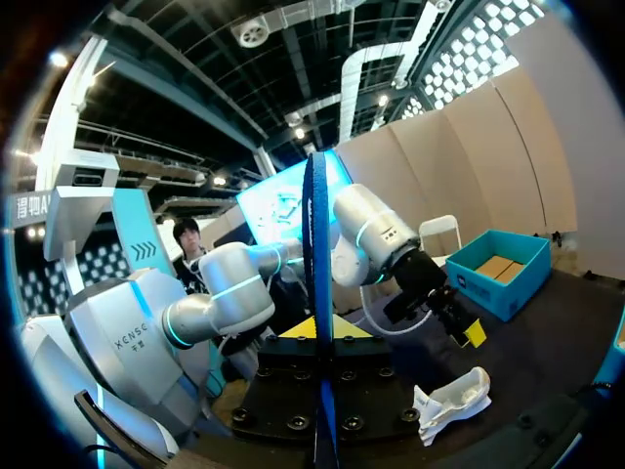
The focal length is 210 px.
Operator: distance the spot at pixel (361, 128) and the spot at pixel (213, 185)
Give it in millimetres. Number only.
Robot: 5233
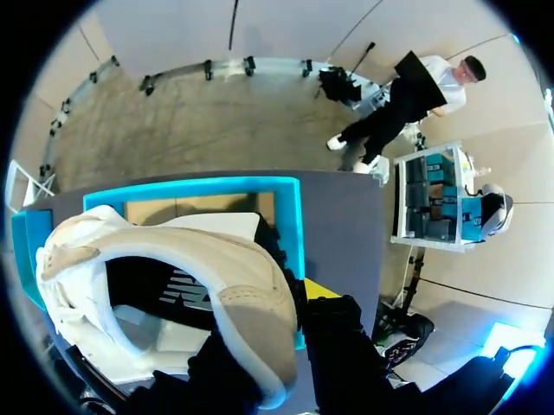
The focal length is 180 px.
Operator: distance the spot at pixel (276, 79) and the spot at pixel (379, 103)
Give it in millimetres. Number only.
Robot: 1101
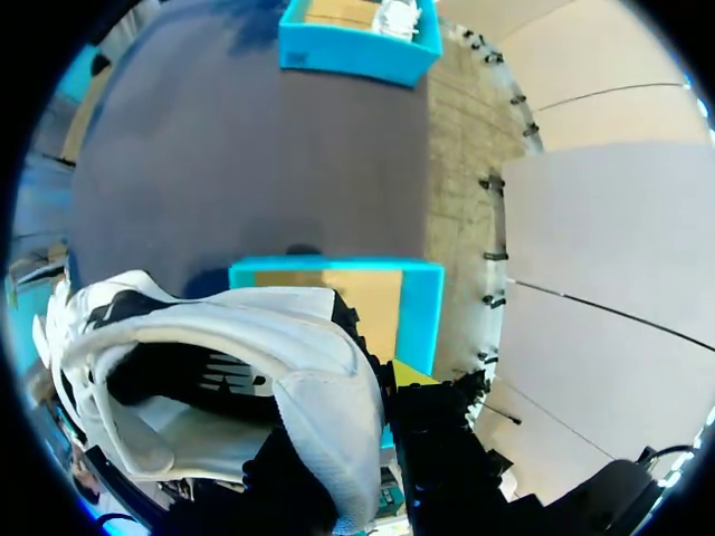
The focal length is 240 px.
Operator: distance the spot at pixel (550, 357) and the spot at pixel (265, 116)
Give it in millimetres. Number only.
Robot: 1714
